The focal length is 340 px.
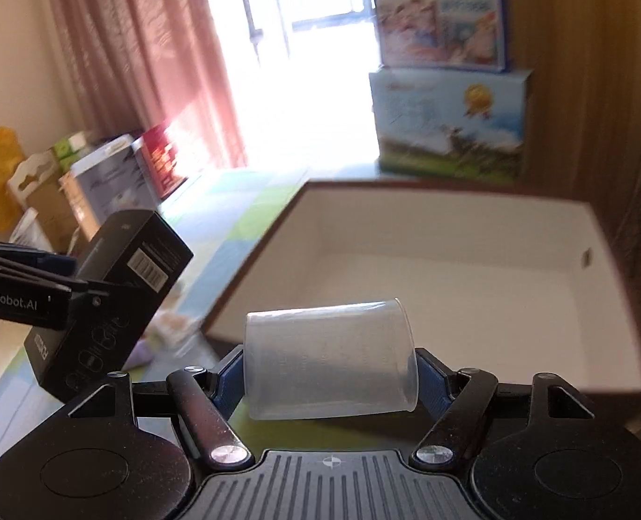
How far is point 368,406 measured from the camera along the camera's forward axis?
0.379 ft

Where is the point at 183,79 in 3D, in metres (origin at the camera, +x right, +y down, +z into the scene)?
(-0.661, -0.872, 1.441)

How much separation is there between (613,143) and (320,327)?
82.9 cm

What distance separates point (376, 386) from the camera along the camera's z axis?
0.116 meters

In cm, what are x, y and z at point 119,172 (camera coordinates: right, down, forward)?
(-37.7, -16.6, 56.9)

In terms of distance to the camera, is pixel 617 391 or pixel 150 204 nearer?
pixel 617 391

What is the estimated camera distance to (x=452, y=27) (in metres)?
0.426

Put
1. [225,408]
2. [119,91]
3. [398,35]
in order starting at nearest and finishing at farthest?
1. [225,408]
2. [398,35]
3. [119,91]

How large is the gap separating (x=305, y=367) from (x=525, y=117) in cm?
49.6

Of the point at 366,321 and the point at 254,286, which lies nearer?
the point at 366,321

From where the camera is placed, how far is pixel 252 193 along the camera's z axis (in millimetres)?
682

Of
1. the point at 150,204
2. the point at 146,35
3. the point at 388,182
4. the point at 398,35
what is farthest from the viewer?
the point at 146,35

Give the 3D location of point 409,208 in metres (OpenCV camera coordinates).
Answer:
(0.103, -0.060, 0.394)

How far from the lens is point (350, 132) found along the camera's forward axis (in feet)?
5.652

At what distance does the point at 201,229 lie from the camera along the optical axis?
0.615m

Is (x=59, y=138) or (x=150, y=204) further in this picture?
(x=59, y=138)

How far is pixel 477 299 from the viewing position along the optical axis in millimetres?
372

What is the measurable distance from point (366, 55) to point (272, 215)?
1266mm

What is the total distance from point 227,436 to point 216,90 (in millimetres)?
1648

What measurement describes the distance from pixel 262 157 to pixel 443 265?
1.433 meters

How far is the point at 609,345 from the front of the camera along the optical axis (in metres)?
0.218

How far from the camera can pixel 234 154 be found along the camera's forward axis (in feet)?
5.349

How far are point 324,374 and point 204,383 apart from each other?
0.042m
